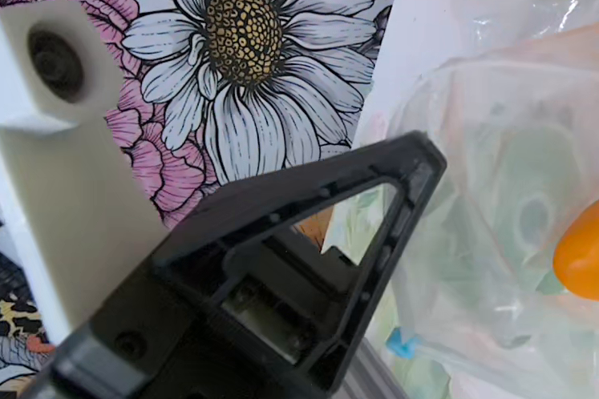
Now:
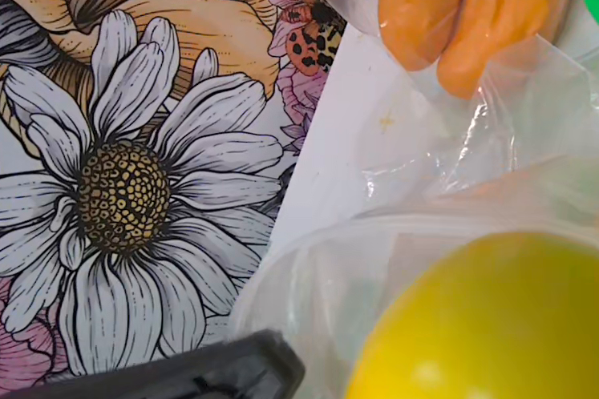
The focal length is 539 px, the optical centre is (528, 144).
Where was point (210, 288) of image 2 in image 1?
[322, 120]
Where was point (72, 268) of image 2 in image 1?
[210, 97]
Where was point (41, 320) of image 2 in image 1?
[191, 141]
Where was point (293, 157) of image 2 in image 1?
[387, 0]
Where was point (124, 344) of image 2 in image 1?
[258, 165]
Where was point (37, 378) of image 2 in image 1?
[194, 188]
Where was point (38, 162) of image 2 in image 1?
[171, 1]
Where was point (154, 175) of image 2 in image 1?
[266, 15]
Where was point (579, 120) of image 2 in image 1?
out of view
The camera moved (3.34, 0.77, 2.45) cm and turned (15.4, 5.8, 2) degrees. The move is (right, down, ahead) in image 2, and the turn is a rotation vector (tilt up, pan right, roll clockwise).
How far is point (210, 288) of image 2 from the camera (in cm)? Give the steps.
Same point in image 1: (322, 120)
Lens distortion: small, but non-square pixels can throw off triangulation
Depth ~ 59.0 cm
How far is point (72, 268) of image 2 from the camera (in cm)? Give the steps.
Same point in image 1: (210, 97)
Lens distortion: small, but non-square pixels can throw off triangulation
Depth ~ 50.8 cm
